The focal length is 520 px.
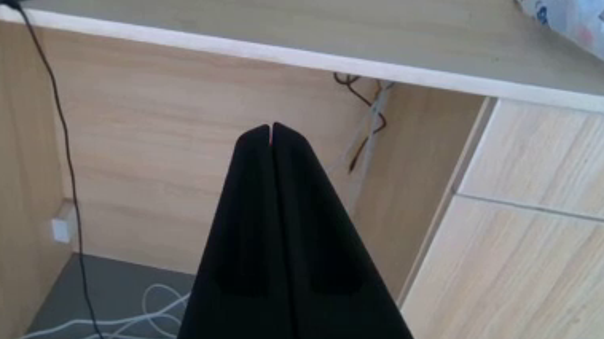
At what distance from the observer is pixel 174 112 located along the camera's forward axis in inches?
44.88

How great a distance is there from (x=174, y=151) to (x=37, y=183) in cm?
32.2

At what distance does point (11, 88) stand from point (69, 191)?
0.397m

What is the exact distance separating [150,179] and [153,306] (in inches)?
13.61

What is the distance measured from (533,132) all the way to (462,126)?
7.2 cm

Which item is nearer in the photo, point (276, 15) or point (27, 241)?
point (276, 15)

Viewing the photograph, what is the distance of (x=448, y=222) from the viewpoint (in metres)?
0.659

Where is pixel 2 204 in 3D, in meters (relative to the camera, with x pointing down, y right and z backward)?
(0.073, -0.604, -1.011)

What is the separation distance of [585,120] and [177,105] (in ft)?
2.596

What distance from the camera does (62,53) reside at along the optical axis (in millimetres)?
1058

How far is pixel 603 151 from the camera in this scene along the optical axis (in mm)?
592

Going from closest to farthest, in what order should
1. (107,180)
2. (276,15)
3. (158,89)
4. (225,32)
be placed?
(225,32), (276,15), (158,89), (107,180)

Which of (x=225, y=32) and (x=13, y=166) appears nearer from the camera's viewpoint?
(x=225, y=32)

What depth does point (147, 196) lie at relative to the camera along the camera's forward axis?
1297 millimetres

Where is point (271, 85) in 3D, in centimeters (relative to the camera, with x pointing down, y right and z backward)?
(-17.3, -5.9, -109.2)

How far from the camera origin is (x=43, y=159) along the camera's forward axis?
115.0cm

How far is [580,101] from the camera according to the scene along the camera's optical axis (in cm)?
55.4

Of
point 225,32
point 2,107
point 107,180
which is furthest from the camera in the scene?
point 107,180

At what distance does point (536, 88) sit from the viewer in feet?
1.798

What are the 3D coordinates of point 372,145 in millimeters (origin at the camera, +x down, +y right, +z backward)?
(-48, 148, -1118)

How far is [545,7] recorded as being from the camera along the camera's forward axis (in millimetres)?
649

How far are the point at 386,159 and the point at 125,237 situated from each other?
0.772 m

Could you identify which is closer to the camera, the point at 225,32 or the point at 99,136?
the point at 225,32
